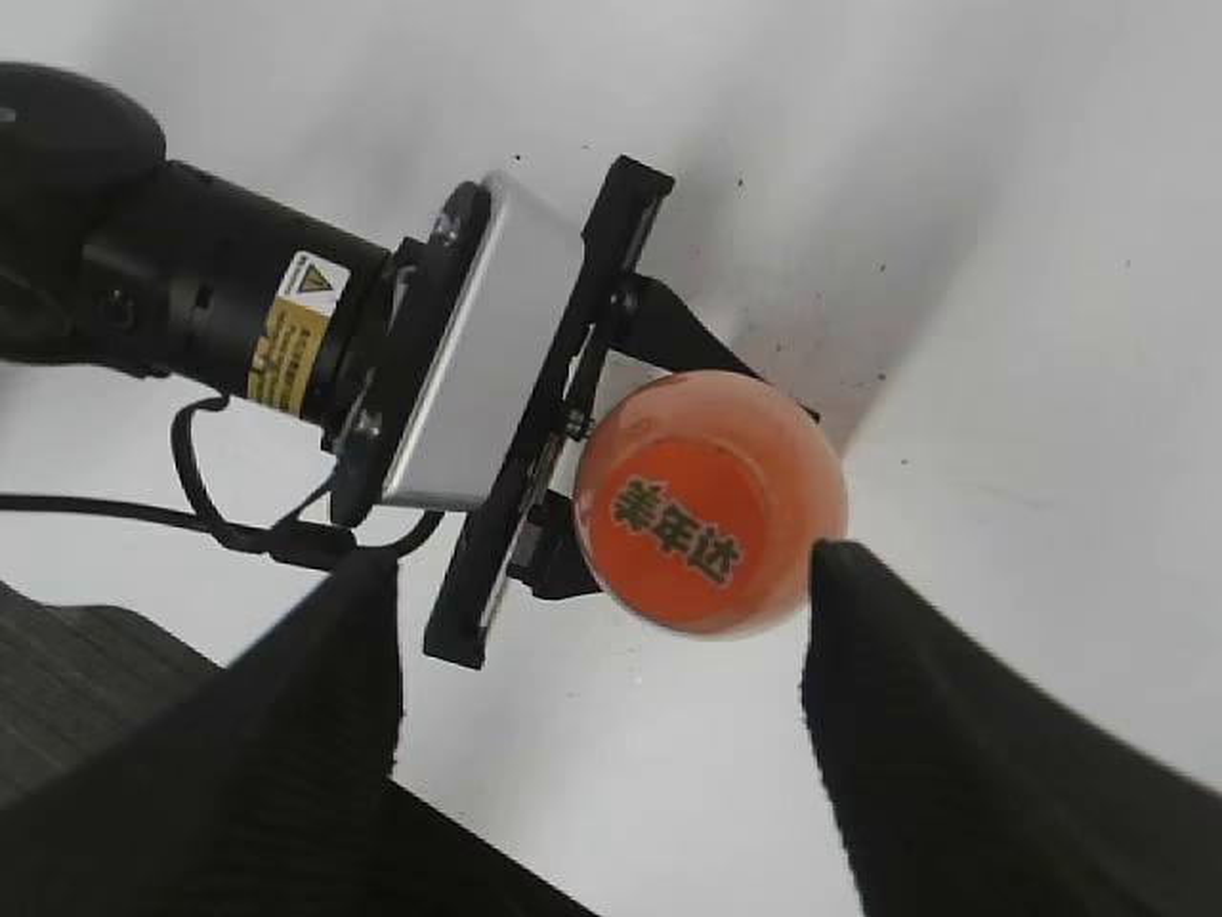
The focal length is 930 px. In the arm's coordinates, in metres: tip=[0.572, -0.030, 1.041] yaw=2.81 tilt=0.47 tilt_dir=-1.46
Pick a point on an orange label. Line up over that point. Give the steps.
Orange label: at (680, 511)
Spot straight below the gripper: (638, 584)
Offset right in the image ≈ 0.007 m
Offset up in the image ≈ 0.012 m
Image right, in the arm's axes = (cos(yaw), sin(yaw)) = (cos(2.81), sin(2.81)) = (-0.946, 0.326)
Image up, in the arm's axes = (-sin(yaw), cos(yaw)) = (-0.326, -0.946)
Move = offset right × image right + offset up × image up = 0.007 × (-0.946, 0.326) + 0.012 × (-0.326, -0.946) = (-0.011, -0.009) m
Target = tip + move = (0.572, -0.030) + (-0.011, -0.009) = (0.561, -0.039) m
Distance to move = √((-0.011)² + (-0.009)²) = 0.014 m
Lined up already (within 0.02 m)? 0.014 < 0.02, so yes
